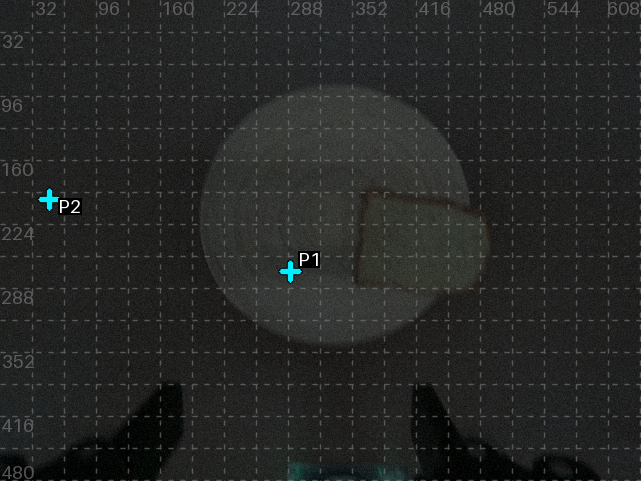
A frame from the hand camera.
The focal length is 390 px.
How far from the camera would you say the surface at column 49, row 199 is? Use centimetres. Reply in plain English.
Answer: The depth of the surface at column 49, row 199 is 44 cm.
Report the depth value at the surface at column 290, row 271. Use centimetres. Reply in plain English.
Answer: The z-distance from the camera to the surface at column 290, row 271 is 47 cm.
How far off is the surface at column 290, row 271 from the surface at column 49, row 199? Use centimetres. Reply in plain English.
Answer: The direct distance between the surface at column 49, row 199 and the surface at column 290, row 271 works out to 29 cm.
